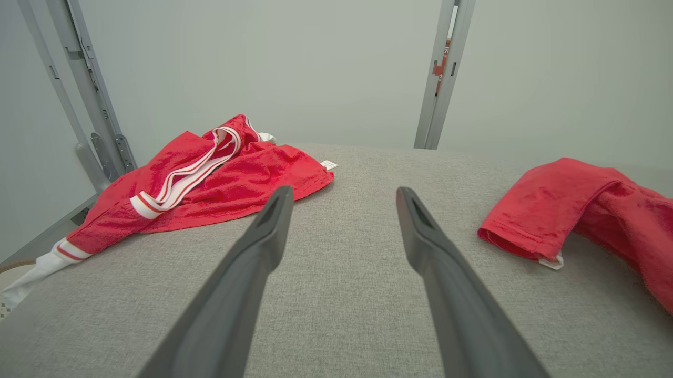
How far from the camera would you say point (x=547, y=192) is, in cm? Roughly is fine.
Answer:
About 25 cm
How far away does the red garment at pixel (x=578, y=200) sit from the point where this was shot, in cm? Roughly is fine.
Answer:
About 23 cm
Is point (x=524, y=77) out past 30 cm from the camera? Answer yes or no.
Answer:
Yes
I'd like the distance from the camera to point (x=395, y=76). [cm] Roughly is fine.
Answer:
About 71 cm
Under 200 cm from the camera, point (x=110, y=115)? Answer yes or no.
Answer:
Yes
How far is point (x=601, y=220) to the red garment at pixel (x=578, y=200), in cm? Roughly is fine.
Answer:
About 3 cm
